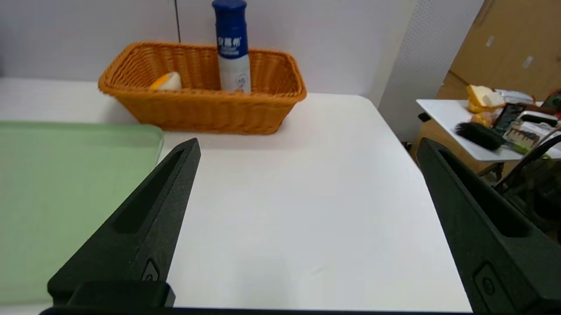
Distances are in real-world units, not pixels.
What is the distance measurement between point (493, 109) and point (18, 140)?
1371mm

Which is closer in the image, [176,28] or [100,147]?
[100,147]

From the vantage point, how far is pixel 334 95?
2.111ft

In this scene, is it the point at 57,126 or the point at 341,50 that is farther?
the point at 341,50

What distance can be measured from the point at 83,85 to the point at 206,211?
1.359 feet

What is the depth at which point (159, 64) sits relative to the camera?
0.526 m

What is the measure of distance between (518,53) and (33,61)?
2.807 metres

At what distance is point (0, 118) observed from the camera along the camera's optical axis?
43.9cm

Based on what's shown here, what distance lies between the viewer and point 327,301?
0.916 ft

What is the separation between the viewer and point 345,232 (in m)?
0.348

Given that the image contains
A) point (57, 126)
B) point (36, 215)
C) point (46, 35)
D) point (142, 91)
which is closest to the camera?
point (36, 215)

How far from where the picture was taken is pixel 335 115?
0.570m

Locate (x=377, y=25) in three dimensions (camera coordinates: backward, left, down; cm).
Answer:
(-54.7, -18.2, -26.3)

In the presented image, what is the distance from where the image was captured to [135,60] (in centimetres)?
48.2

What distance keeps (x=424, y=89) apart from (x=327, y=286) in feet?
4.782

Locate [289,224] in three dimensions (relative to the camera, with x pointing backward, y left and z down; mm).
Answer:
(-349, -8, 77)

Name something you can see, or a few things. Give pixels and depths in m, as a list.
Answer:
- blue cap [230,14]: 0.383 m
- side table [443,111]: 1.172 m
- green tray [65,183]: 0.350 m

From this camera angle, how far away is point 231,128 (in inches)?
18.32
